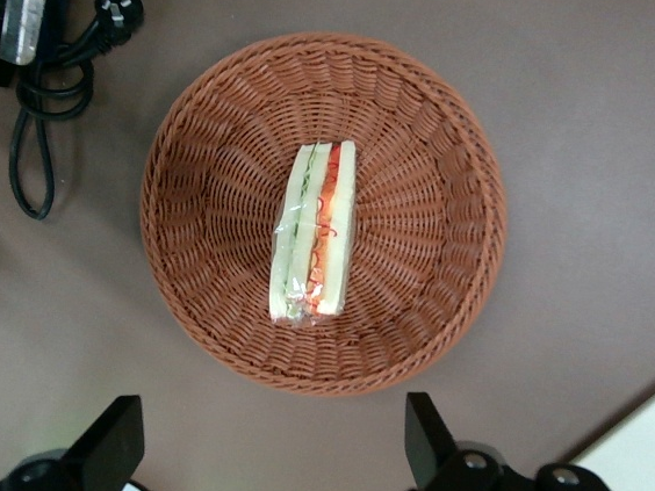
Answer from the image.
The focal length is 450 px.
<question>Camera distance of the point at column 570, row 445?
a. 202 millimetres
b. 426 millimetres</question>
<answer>b</answer>
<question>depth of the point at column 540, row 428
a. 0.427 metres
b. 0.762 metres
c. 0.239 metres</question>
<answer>a</answer>
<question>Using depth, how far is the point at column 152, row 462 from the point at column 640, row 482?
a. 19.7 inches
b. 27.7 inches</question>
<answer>a</answer>
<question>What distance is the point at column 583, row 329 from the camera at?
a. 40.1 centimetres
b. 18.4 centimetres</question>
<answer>a</answer>
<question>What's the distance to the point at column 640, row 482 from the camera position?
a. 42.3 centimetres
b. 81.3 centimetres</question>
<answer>a</answer>
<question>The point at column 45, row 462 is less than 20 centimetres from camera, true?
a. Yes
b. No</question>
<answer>a</answer>
